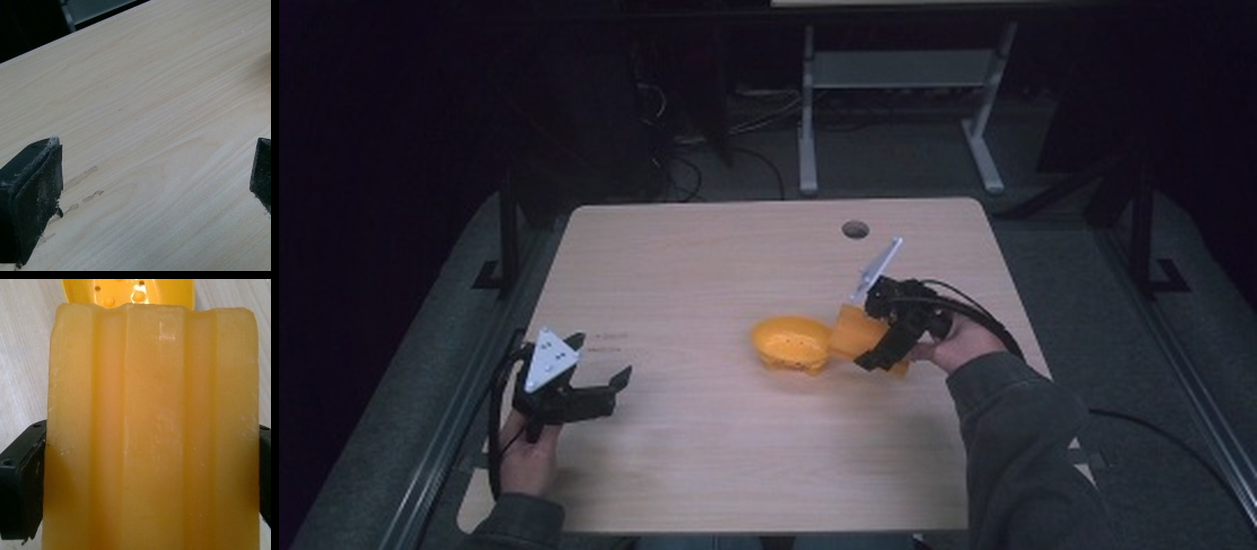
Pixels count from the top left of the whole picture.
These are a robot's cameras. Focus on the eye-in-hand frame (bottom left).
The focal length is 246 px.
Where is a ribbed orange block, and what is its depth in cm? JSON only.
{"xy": [153, 432], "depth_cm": 7.5}
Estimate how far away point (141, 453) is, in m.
0.07
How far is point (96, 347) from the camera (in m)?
0.08
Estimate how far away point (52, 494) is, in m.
0.07
